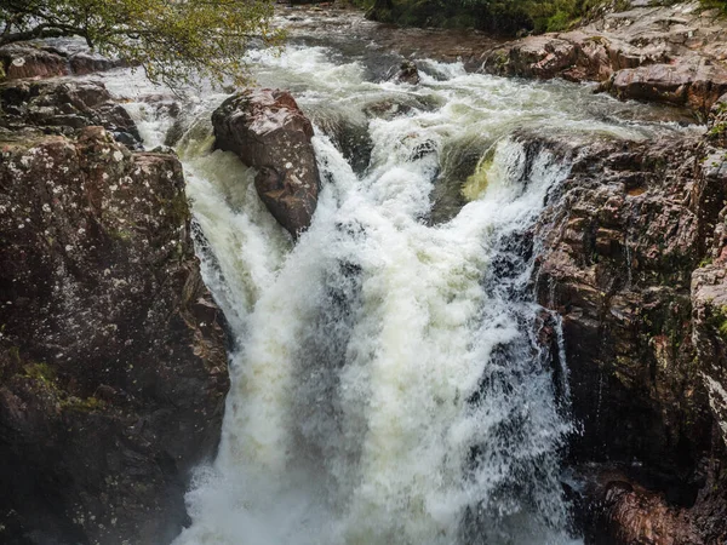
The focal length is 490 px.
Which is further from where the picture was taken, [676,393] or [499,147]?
[499,147]

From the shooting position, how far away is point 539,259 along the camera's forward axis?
7.88m

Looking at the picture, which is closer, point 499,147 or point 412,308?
point 412,308

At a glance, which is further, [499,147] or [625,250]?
[499,147]

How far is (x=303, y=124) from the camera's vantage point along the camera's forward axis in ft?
33.9

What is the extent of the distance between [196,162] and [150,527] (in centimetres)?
697

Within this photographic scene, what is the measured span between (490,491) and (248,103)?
8.66 meters

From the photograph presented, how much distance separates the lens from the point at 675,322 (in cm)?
645

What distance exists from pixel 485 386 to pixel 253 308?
4.26m

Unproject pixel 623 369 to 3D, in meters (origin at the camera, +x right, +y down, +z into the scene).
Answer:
(3.67, 1.38, 6.86)

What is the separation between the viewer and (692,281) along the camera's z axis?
544 centimetres

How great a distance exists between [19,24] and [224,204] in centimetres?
415

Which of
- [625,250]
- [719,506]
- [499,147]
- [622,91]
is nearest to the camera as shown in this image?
[719,506]

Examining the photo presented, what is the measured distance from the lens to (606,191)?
7.57 m

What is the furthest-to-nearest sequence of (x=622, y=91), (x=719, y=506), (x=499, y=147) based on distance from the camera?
1. (x=622, y=91)
2. (x=499, y=147)
3. (x=719, y=506)

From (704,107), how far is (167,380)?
12.1 m

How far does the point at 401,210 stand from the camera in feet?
32.5

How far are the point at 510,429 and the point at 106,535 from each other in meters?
6.07

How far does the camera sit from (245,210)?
9.76 m

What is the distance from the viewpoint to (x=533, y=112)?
1183cm

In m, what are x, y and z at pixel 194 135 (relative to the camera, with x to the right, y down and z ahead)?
(-3.92, -3.19, 11.27)

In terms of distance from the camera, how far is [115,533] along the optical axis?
22.9ft

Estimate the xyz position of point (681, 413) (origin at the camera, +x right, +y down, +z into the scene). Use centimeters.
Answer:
(417, 185, 638)
